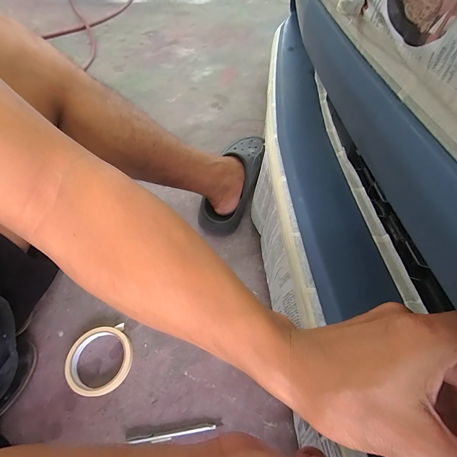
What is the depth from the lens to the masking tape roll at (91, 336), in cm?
39.3
